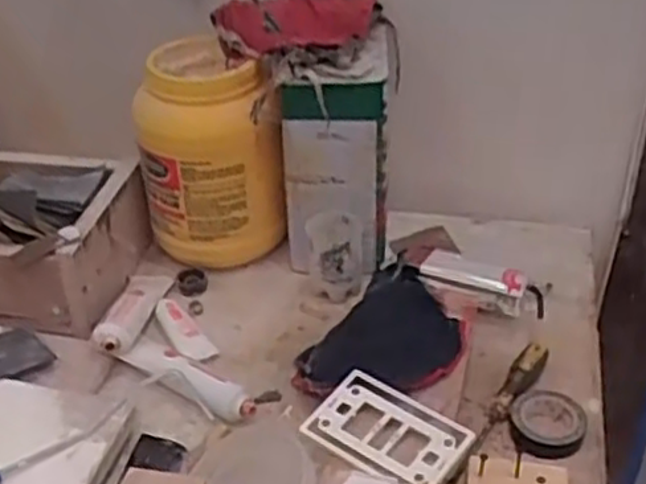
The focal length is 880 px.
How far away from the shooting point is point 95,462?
2.355 ft

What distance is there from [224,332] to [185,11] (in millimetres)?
358

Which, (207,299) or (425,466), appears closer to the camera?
(425,466)

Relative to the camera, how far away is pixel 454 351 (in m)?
0.800

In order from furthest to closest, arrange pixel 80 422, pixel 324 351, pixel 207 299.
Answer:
pixel 207 299 → pixel 324 351 → pixel 80 422

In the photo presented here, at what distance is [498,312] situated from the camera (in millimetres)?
884

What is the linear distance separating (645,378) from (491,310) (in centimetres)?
49.8

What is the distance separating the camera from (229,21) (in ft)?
2.975

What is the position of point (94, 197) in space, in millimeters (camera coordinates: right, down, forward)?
(-246, -48, 943)

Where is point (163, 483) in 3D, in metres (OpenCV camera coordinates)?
(-0.123, 0.186, 0.662)

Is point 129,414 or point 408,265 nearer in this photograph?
point 129,414

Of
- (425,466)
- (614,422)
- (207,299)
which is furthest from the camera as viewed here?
(614,422)

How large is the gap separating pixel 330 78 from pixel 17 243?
34.8cm

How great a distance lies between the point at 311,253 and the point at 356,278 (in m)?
0.059

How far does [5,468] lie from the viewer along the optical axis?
27.78 inches

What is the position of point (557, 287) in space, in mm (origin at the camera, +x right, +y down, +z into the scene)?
(263, 52, 988)

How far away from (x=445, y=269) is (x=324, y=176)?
0.157 m

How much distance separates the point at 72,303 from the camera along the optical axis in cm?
87.1

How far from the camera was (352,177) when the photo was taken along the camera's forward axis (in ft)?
3.004

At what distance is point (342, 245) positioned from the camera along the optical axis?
88.2 centimetres

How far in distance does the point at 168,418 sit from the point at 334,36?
0.424 m

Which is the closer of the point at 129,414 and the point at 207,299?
the point at 129,414

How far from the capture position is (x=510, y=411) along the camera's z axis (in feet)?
2.570
